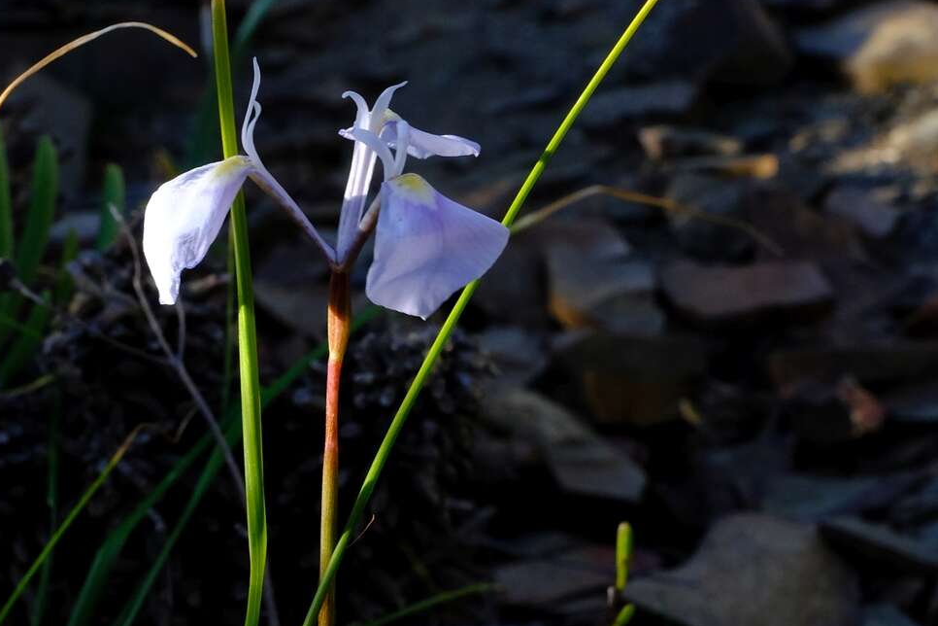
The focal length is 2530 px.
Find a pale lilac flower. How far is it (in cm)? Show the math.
Location: (398, 225)
Opposite edges: (148, 205), (505, 228)
Apparent size = sqrt((505 - 148)^2 + (228 - 205)^2) = 358 px
Real size: about 5.1 cm
Distance from the camera = focal length * real size / apparent size = 2530 * 5.1 / 358 = 36.0 cm
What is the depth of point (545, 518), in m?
0.762
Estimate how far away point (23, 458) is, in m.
0.577
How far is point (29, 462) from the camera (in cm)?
57.9
